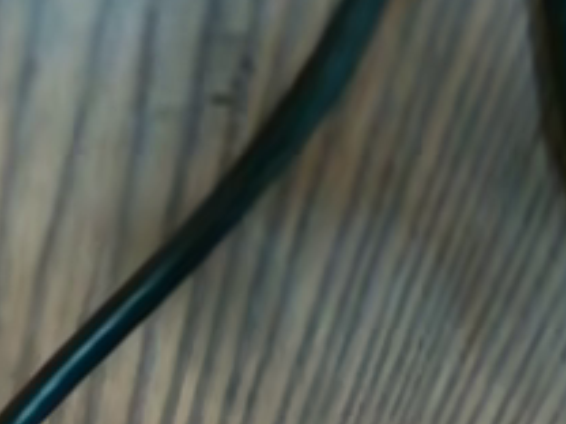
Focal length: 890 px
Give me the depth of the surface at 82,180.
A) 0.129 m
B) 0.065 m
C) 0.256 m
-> A
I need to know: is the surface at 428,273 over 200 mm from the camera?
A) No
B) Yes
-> A
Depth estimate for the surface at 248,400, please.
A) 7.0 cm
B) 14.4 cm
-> B
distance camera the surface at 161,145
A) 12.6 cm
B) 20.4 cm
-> A
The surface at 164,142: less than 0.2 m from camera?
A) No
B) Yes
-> B
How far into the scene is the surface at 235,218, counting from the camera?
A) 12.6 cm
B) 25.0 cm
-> A
